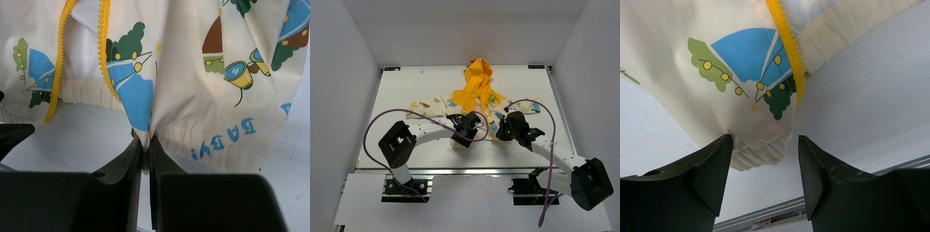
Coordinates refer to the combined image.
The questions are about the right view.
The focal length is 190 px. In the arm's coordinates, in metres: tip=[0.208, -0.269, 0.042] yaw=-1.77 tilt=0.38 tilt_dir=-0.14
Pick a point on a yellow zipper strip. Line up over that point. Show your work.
Yellow zipper strip: at (787, 43)
Going straight down, the gripper lands at: (764, 138)
Gap right in the image ≈ 0.015 m
Gap up in the image ≈ 0.070 m
Image right, in the arm's axes = (cos(yaw), sin(yaw)) = (cos(-1.77), sin(-1.77)) = (-0.198, -0.980)
Image up, in the arm's axes = (-sin(yaw), cos(yaw)) = (0.980, -0.198)
Move = gap right × image right + gap up × image up = 0.015 × (-0.198, -0.980) + 0.070 × (0.980, -0.198) = (0.066, -0.029) m
Target = tip + move = (0.208, -0.269) + (0.066, -0.029) = (0.274, -0.298) m
Distance to move = √(0.066² + (-0.029)²) = 0.072 m
Already lined up (within 0.02 m)? 0.072 ≥ 0.02, so no
